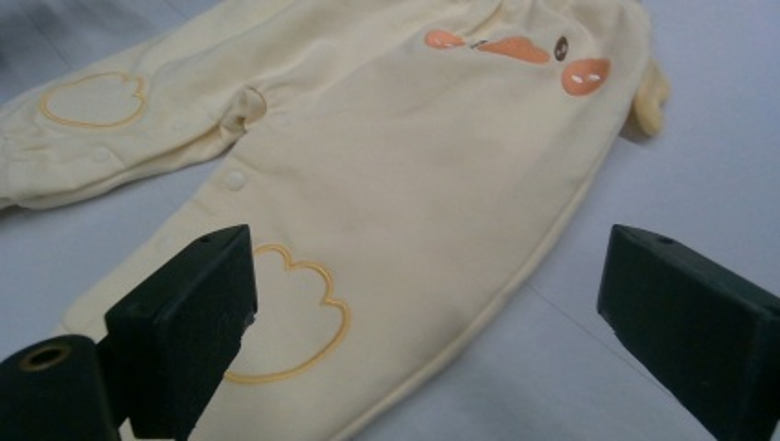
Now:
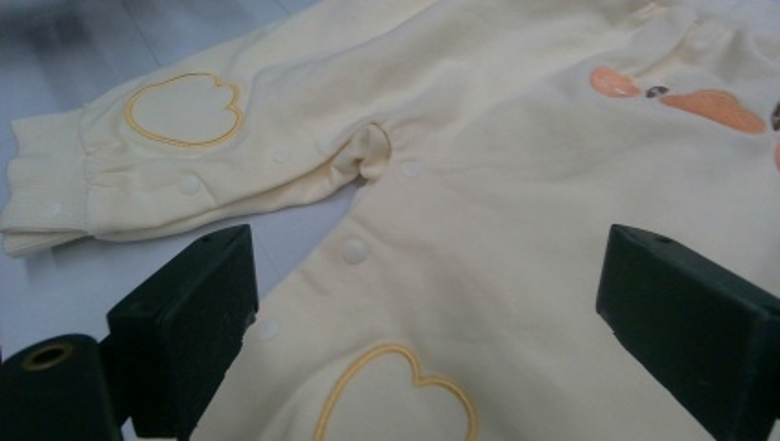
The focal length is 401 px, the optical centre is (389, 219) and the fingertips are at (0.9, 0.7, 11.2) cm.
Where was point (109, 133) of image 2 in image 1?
[25, 122]
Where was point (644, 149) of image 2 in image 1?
[465, 84]
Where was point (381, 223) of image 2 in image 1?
[256, 157]
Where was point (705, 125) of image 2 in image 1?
[508, 62]
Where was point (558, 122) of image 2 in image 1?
[401, 72]
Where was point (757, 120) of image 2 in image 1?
[544, 54]
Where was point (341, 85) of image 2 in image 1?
[226, 64]
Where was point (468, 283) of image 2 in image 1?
[329, 195]
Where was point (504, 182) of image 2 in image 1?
[360, 121]
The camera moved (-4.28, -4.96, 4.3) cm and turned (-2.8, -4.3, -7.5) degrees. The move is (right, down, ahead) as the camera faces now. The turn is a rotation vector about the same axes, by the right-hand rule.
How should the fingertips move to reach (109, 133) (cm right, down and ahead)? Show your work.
In image 1: (25, 122)
Lens distortion: small
Corrected for the turn = (25, 122) rotated by (2.8, 4.3, 7.5) degrees = (87, 65)
Shift in y = 65 - 133 = -68 px
Pixels from centre = 65 - 219 = -154 px
Depth = (focal length * move down - pixels from centre * move ahead) / shift = (401 * (-4.96) - (-154) * 4.3) / (-68) = (-1988.96 - (-662.2)) / (-68) = -1326.76 / (-68) = 19.5 cm
Right of the camera = (x - centre x) * depth / focal length = (109 - 389) * 19.5 / 401 = -13.6 cm
Down from the camera = (y - centre y) * depth / focal length = (133 - 219) * 19.5 / 401 = -4.2 cm
Offset = (right, down, depth) - fingertips = (-13.6, -4.2, 19.5) - (0.9, 0.7, 11.2) = (-14.5, -4.9, 8.3) cm
If I closed now, would that point be between the fingertips? no
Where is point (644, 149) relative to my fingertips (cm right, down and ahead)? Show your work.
In image 1: (465, 84)
Lens distortion: small
Corrected for the turn = (465, 84) rotated by (2.8, 4.3, 7.5) degrees = (517, 73)
Shift in x = 517 - 644 = -127 px
Pixels from centre = 517 - 389 = 128 px
Depth = (focal length * move right - pixels from centre * move ahead) / shift = (401 * (-4.28) - 128 * 4.3) / (-127) = (-1716.28 - 550.4) / (-127) = -2266.68 / (-127) = 17.8 cm
Right of the camera = (x - centre x) * depth / focal length = (644 - 389) * 17.8 / 401 = 11.3 cm
Down from the camera = (y - centre y) * depth / focal length = (149 - 219) * 17.8 / 401 = -3.1 cm
Offset = (right, down, depth) - fingertips = (11.3, -3.1, 17.8) - (0.9, 0.7, 11.2) = (10.4, -3.8, 6.6) cm
If I closed now, would that point be between the fingertips? no
